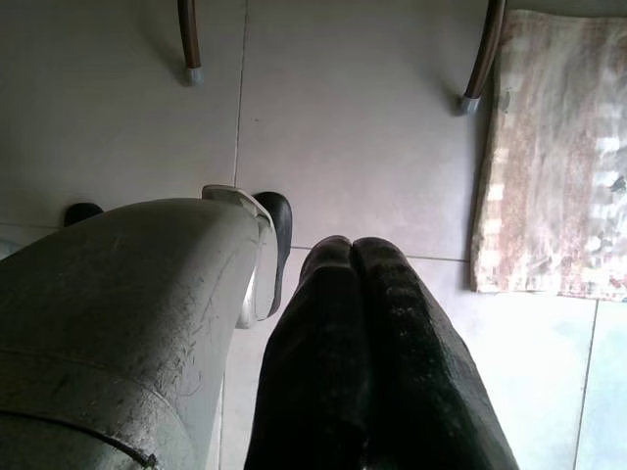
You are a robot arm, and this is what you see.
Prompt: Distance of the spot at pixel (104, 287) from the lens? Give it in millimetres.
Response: 107 mm

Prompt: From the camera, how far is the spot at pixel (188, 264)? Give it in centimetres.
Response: 13.1 cm

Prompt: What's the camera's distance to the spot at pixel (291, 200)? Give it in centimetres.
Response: 62.0 cm

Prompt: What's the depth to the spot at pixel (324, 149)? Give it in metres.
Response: 0.612 m

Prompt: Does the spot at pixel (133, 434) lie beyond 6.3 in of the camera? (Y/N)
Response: N

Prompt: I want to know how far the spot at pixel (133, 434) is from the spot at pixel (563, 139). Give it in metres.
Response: 0.699 m

